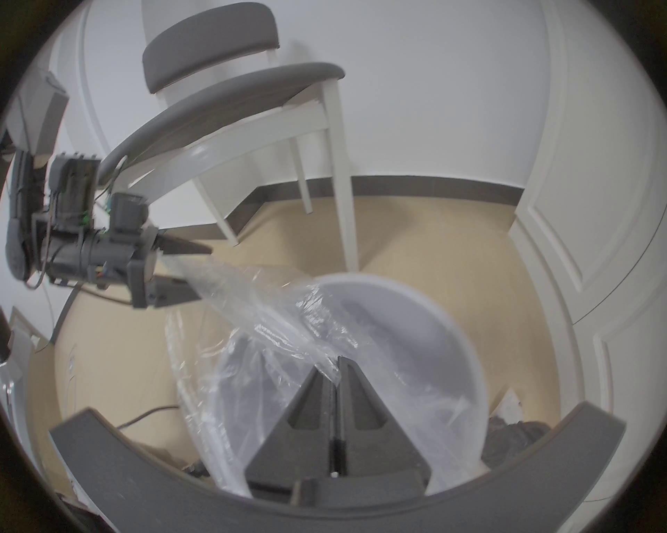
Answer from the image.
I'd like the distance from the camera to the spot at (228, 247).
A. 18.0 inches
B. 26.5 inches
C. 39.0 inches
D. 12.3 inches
B
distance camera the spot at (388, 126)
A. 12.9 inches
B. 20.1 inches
B
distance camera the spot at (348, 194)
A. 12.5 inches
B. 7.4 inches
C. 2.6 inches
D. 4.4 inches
A
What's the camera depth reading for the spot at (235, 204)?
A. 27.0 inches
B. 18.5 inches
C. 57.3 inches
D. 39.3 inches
A
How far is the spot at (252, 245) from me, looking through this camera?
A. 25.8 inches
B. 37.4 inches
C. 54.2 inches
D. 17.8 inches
A
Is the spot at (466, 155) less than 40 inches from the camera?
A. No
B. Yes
B
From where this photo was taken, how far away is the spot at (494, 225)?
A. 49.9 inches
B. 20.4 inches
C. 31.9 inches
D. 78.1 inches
B
